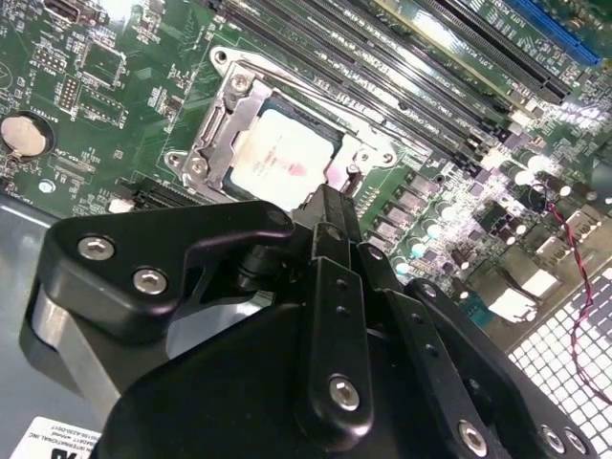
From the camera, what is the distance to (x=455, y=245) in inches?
8.87

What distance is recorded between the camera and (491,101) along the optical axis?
0.178 m

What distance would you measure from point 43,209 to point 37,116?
0.052 meters

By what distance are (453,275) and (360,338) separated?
0.179 m

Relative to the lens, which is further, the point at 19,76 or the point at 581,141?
the point at 581,141

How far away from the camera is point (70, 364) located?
0.229 feet

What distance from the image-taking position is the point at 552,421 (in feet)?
0.269

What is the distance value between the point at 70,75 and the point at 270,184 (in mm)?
105

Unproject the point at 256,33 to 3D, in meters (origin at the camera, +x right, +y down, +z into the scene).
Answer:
(-0.021, -0.086, 0.168)

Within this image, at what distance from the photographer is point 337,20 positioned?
0.165 metres

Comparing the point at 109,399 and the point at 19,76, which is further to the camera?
the point at 19,76

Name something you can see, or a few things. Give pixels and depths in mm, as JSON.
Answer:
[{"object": "cpu", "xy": [287, 159], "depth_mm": 188}]

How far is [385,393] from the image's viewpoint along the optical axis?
7.5 centimetres

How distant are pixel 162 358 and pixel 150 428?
18mm

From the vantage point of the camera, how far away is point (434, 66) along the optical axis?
17.6 cm

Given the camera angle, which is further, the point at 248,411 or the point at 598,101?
the point at 598,101

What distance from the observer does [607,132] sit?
0.196 meters

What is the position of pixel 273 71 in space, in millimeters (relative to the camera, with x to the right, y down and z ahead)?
(-14, -72, 174)
